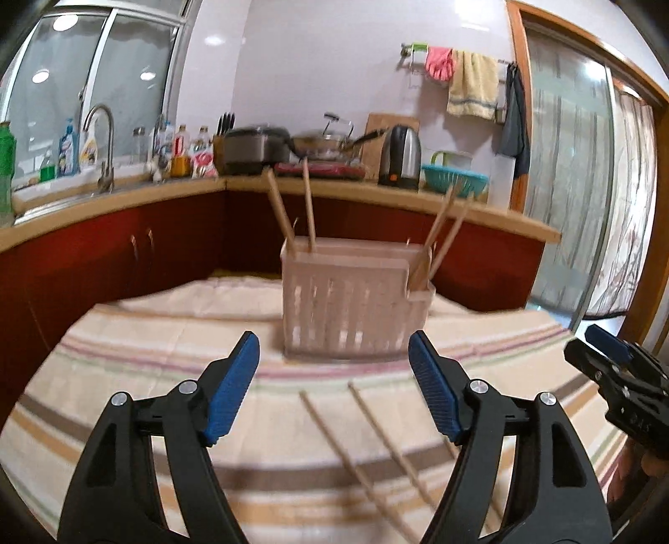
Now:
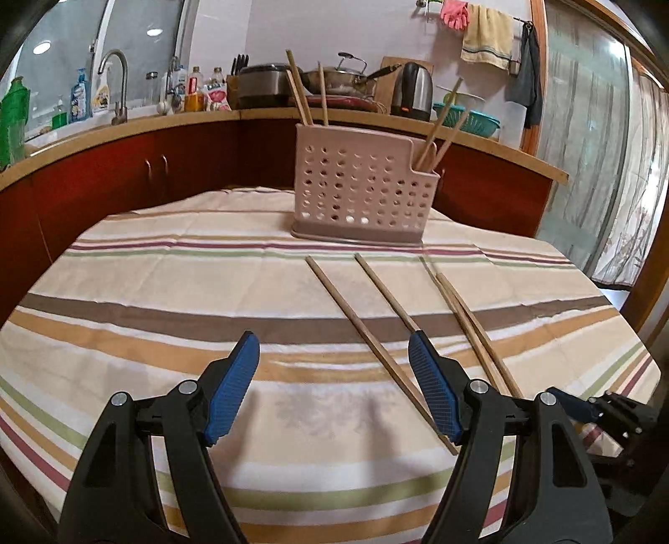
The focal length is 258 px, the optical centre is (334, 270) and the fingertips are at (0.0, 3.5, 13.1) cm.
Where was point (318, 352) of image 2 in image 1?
[318, 500]
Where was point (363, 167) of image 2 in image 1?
[354, 295]
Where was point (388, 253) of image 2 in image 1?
[382, 376]
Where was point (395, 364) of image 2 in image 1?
[387, 504]
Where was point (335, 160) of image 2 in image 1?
[324, 291]
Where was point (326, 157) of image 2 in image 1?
[314, 289]
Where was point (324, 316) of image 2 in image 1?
[321, 464]
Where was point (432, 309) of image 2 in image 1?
[425, 438]
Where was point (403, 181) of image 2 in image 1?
[397, 306]
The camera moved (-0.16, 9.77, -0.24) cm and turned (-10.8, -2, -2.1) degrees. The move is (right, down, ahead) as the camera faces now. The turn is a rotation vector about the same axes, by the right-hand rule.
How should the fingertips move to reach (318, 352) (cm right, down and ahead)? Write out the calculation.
Same point in image 1: (318, 500)
Lens distortion: too large to triangulate
Depth ≈ 18.8 cm
Right of the camera ≈ -1.2 cm
Down from the camera ≈ 6.2 cm
Offset = (right, down, depth) − fingertips = (-1.2, 6.2, 18.8) − (0.0, 3.5, 13.1) = (-1.2, 2.7, 5.7) cm
If I closed now, would that point be between the fingertips? no
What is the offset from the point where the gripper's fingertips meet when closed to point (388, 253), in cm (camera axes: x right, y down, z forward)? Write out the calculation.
Same point in image 1: (382, 376)
Lens distortion: too large to triangulate
Depth ≈ 32.5 cm
Right of the camera = (x − centre x) × depth / focal length = (388 − 334) × 32.5 / 258 = 6.8 cm
Down from the camera = (y − centre y) × depth / focal length = (253 − 270) × 32.5 / 258 = -2.1 cm
Offset = (right, down, depth) − fingertips = (6.8, -2.1, 32.5) − (0.0, 3.5, 13.1) = (6.8, -5.6, 19.4) cm
If I closed now, would that point be between the fingertips? no
